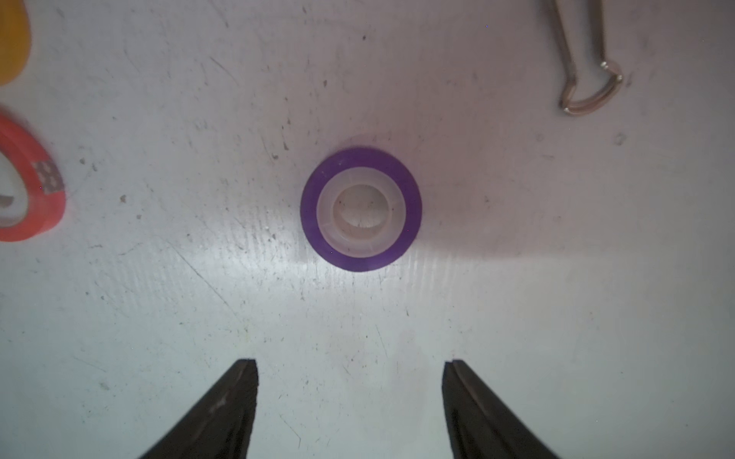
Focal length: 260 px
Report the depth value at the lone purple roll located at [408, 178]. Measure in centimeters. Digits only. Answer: 11.2
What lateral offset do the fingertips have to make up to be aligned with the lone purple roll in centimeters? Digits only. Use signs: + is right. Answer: 2.1
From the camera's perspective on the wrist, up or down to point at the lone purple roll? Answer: up
